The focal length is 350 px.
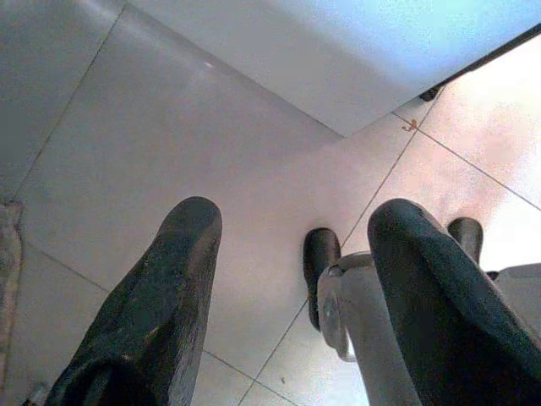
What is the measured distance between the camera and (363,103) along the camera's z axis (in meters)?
0.445

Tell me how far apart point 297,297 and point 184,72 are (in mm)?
462

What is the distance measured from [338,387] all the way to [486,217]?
1.368 feet

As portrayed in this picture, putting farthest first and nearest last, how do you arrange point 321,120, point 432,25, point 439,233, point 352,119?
point 321,120 → point 352,119 → point 432,25 → point 439,233

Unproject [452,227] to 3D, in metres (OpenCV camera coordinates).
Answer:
(0.324, 0.046, 0.621)

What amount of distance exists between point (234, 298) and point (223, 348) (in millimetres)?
100

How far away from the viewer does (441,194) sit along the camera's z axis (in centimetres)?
62.6

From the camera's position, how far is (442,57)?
0.912 ft

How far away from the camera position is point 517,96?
62.5cm

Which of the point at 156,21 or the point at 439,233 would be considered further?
the point at 156,21

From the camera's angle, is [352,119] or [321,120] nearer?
[352,119]

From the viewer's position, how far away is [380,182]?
0.625 meters

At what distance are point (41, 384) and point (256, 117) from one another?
659 mm

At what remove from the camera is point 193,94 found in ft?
2.062

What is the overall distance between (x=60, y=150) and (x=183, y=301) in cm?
70.9

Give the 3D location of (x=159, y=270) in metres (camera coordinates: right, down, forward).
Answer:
(-0.022, 0.013, 0.066)

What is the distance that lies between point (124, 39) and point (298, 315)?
0.603 metres

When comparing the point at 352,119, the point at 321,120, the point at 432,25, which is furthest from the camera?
the point at 321,120

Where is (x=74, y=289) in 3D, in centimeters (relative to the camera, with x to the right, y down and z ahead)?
(-37.9, 16.8, 65.5)

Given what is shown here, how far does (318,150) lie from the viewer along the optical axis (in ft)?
2.048

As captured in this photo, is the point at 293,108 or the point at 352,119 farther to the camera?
the point at 293,108

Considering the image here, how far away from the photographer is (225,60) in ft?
1.988

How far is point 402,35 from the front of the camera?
28.0 centimetres
